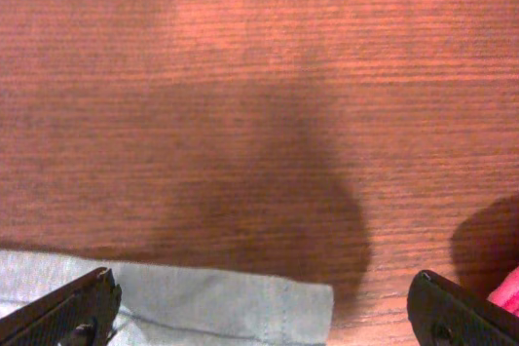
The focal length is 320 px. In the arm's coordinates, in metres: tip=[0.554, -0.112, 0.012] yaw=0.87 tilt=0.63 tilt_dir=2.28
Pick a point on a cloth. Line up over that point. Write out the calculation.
Cloth: at (189, 306)
Going straight down, the gripper lands at: (257, 278)
Offset right in the image: about -0.023 m
Offset up in the image: about -0.009 m
Image right, in the arm's axes = (cos(yaw), sin(yaw)) = (cos(0.87), sin(0.87)) = (0.645, 0.764)
Image up, in the arm's axes = (-sin(yaw), cos(yaw)) = (-0.764, 0.645)
Move = offset right * image right + offset up * image up = -0.023 * (0.645, 0.764) + (-0.009) * (-0.764, 0.645) = (-0.008, -0.023) m
Goal = tip + move = (0.554, -0.112) + (-0.008, -0.023) = (0.546, -0.135) m
Length of the move = sqrt((-0.008)^2 + (-0.023)^2) = 0.024 m
Lined up before the move (within 0.02 m)? 0.024 >= 0.02, so no
